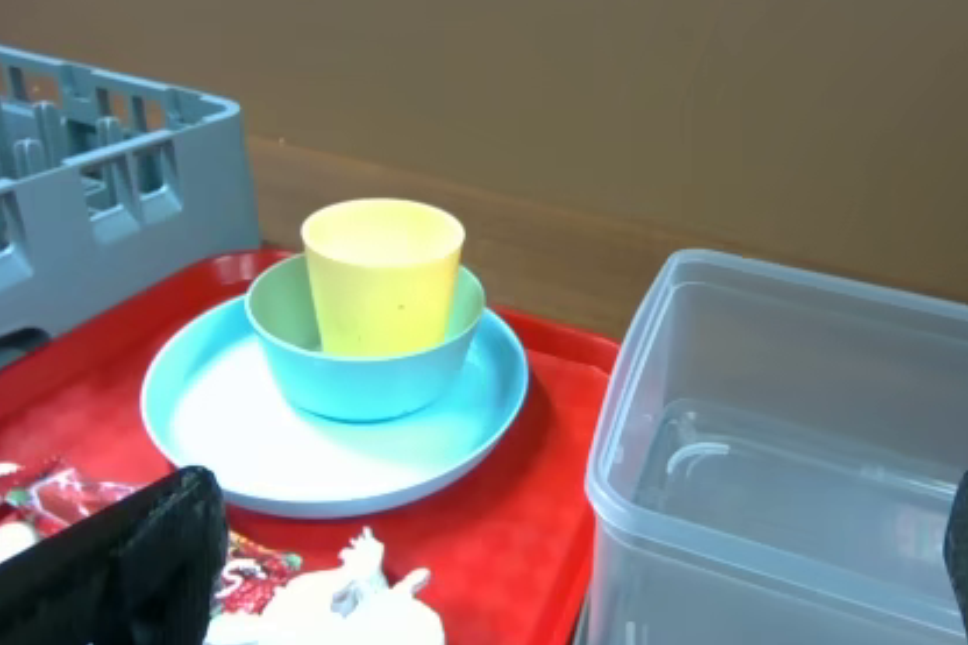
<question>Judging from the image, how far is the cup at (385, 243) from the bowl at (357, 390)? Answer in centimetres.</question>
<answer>Around 7.0 cm.</answer>
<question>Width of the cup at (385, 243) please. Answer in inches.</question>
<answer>Around 2.6 in.</answer>
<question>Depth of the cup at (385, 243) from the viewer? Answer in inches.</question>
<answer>Around 14.4 in.</answer>
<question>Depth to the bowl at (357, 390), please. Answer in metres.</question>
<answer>Around 0.348 m.</answer>
